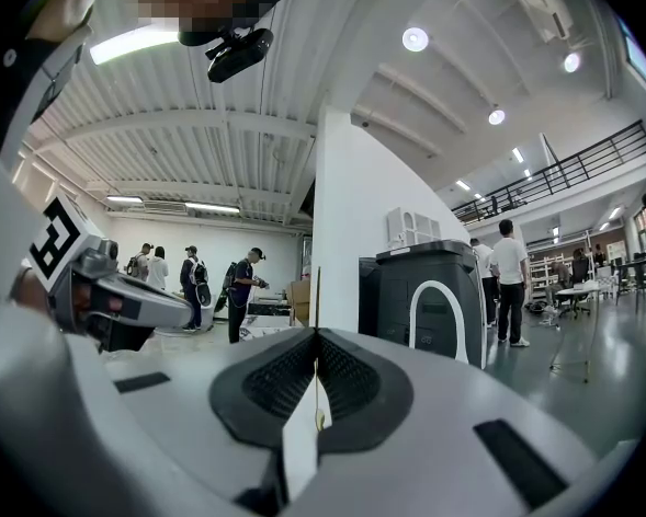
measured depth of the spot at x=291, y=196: 3.02 m
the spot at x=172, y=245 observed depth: 3.30 m
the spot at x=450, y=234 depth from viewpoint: 2.67 m
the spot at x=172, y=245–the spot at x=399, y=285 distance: 4.89 m
